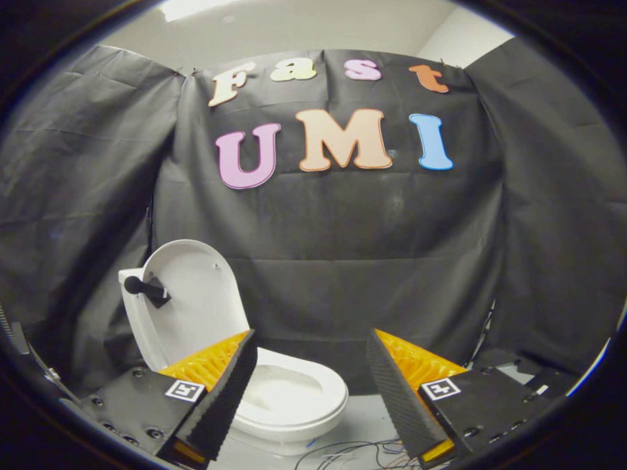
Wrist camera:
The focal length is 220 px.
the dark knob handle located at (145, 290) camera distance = 36.4 centimeters
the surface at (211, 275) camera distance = 62.3 centimeters
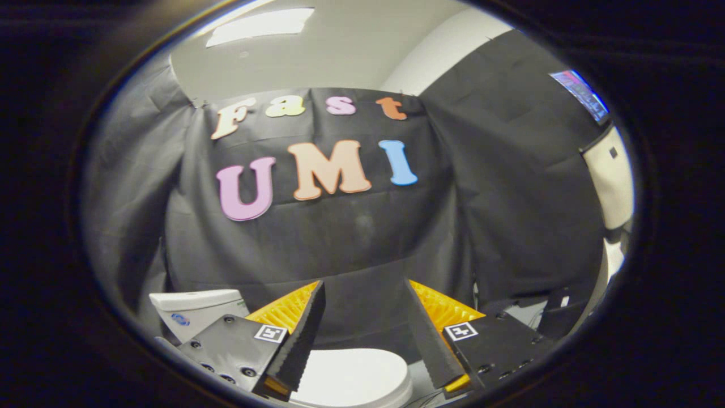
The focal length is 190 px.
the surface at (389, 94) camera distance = 101.4 centimeters
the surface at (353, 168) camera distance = 77.1 centimeters
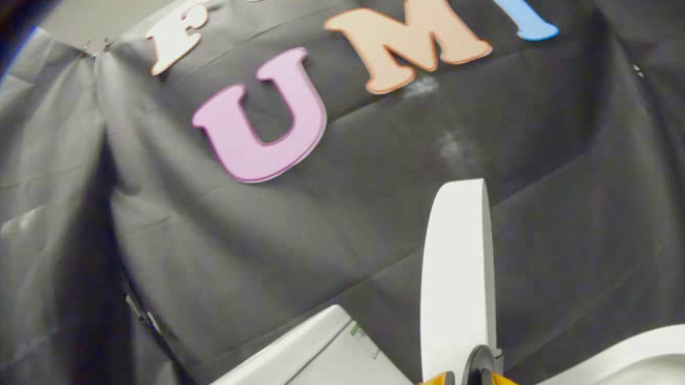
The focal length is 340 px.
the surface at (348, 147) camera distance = 68.1 centimeters
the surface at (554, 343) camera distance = 54.9 centimeters
